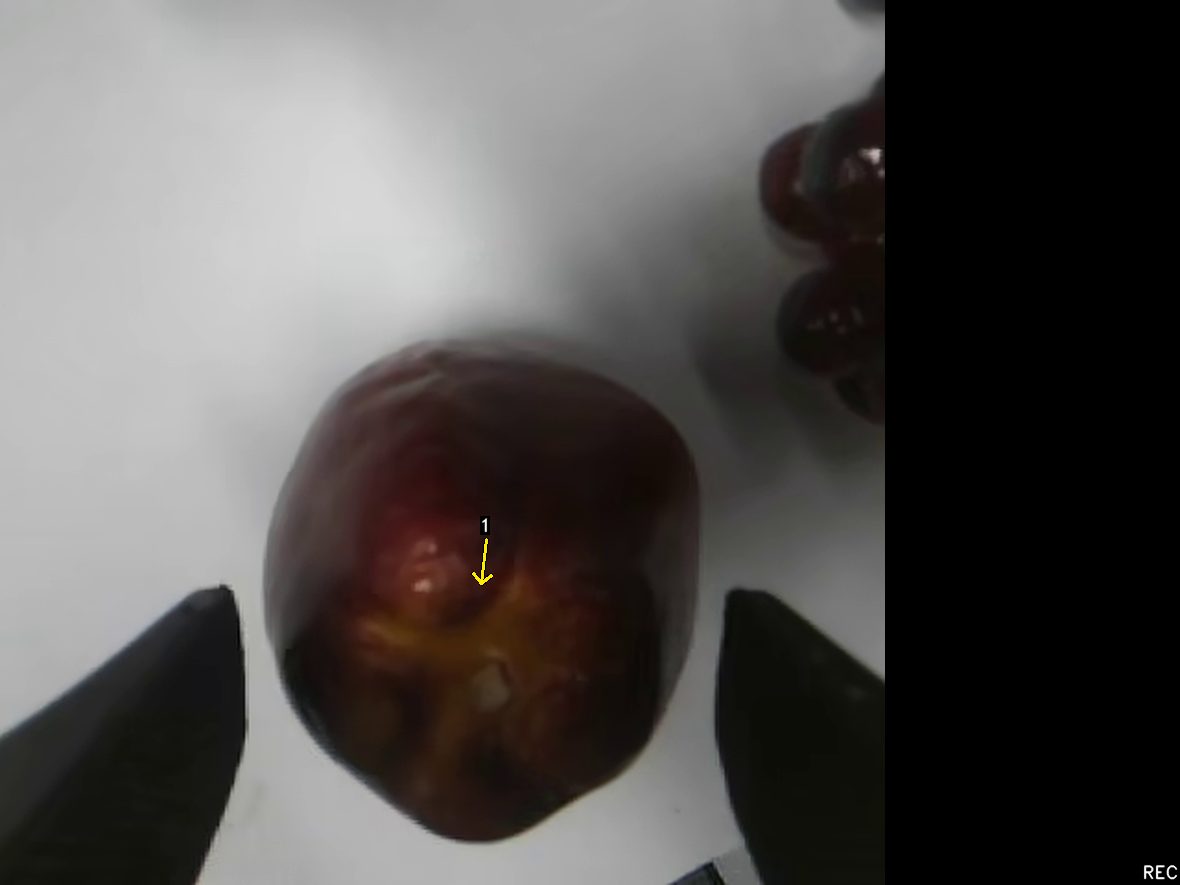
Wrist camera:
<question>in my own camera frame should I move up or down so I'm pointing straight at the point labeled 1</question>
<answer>That's a move up.</answer>
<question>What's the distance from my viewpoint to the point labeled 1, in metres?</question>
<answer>Close to 0.11m.</answer>
